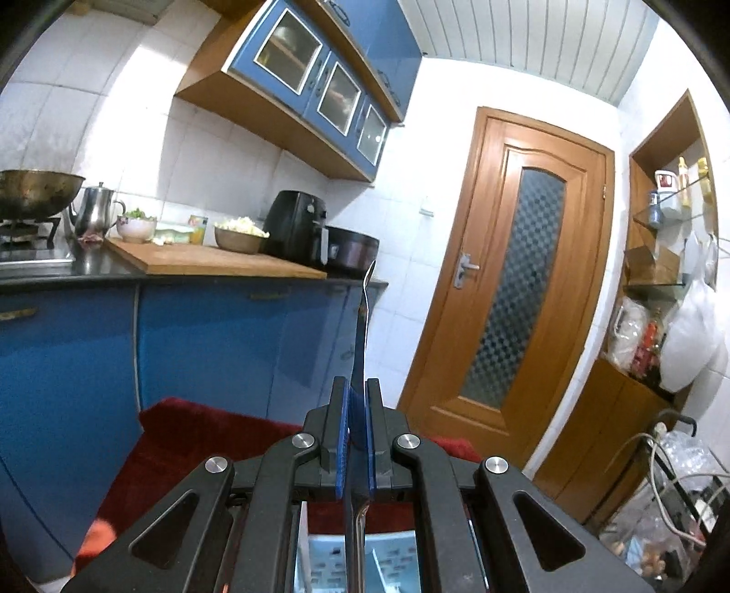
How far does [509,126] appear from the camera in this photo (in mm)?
1139

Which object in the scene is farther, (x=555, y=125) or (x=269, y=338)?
(x=555, y=125)

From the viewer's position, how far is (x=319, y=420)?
94 millimetres

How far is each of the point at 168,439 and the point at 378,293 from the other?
1304mm

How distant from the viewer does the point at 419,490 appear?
0.206 ft

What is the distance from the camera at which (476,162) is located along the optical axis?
4.090 ft

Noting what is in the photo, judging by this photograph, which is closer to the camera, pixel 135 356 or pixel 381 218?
pixel 135 356

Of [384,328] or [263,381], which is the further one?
[384,328]

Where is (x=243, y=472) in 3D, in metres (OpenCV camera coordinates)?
(-0.034, 0.048, 0.069)

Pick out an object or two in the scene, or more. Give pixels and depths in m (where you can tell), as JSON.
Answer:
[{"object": "metal spoon", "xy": [364, 329]}, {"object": "red cloth", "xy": [196, 434], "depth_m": 0.330}, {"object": "dark kitchen counter", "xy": [176, 280], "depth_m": 0.448}, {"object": "wooden door", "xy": [511, 283], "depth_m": 1.253}, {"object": "pale blue holder", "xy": [393, 561]}]

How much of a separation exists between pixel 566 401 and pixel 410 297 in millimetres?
1037

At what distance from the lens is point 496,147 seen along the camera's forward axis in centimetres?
119.2

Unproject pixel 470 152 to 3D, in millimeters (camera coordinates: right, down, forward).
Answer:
(598, -856, 1250)

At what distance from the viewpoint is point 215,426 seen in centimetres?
36.2

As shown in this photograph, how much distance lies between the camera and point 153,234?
0.57 meters

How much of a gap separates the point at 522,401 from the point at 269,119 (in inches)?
67.79

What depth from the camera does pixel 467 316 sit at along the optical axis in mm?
1349

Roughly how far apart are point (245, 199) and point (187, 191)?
11.92 inches
